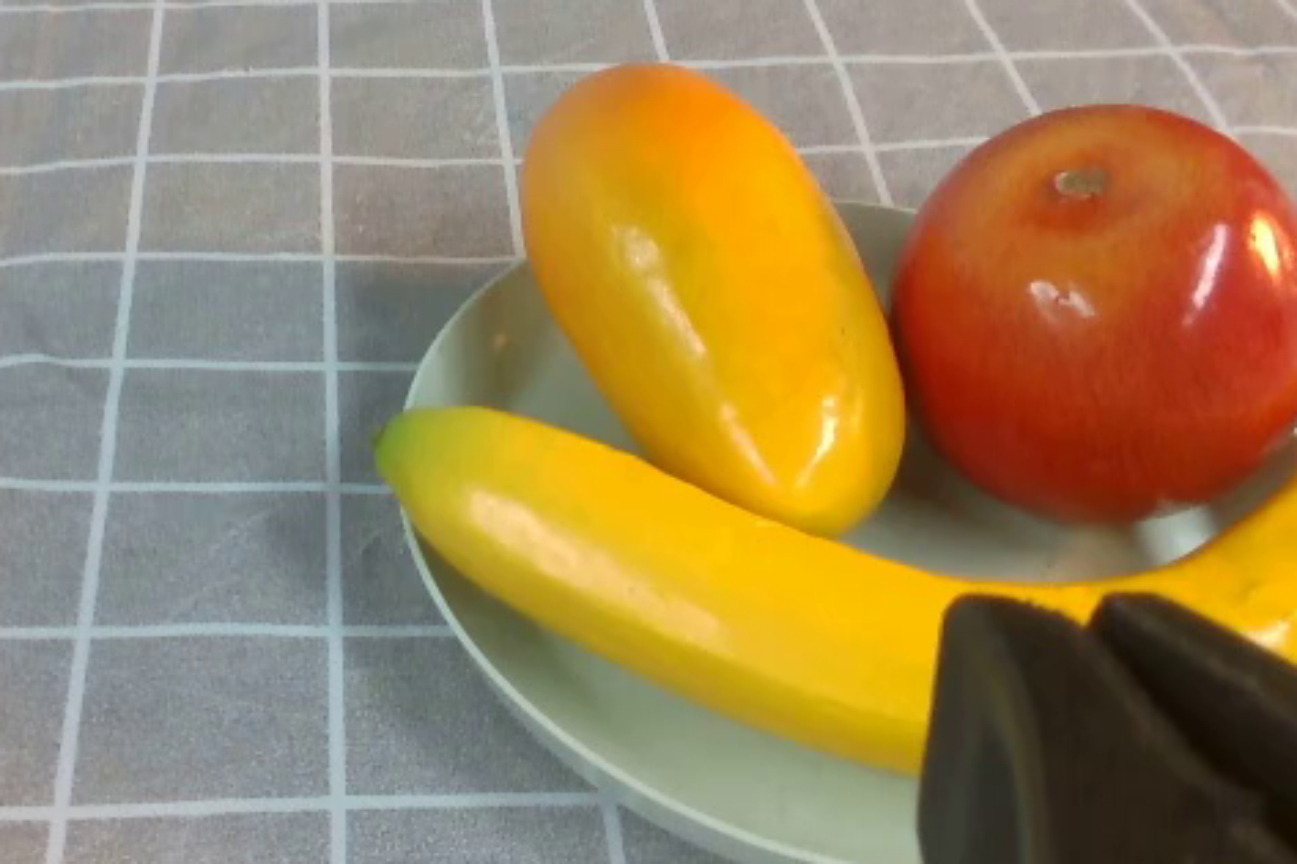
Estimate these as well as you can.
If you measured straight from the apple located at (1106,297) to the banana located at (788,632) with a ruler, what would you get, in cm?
roughly 9.1 centimetres

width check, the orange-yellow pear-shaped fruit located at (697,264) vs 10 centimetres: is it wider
nope

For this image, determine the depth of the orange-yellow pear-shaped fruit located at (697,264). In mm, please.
roughly 328 millimetres

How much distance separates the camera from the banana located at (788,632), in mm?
roughly 293 millimetres

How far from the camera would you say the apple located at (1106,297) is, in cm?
roughly 31.6 centimetres

